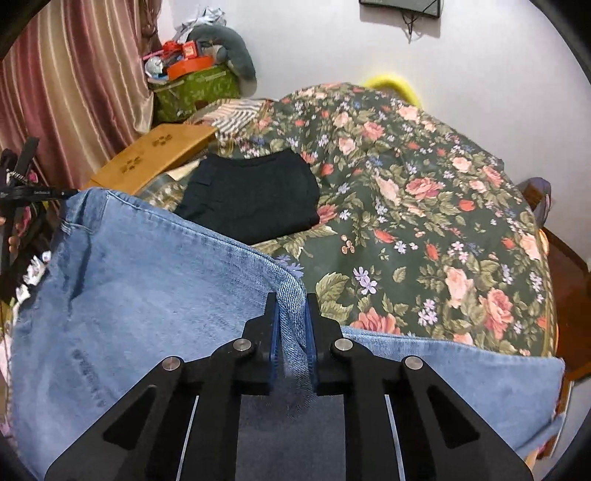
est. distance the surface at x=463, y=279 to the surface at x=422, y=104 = 1.170 meters
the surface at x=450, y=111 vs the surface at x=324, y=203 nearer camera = the surface at x=324, y=203
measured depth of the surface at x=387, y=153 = 0.360 meters
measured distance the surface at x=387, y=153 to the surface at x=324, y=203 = 0.192 meters
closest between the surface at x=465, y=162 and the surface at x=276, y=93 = the surface at x=465, y=162
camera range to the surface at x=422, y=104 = 0.898 meters
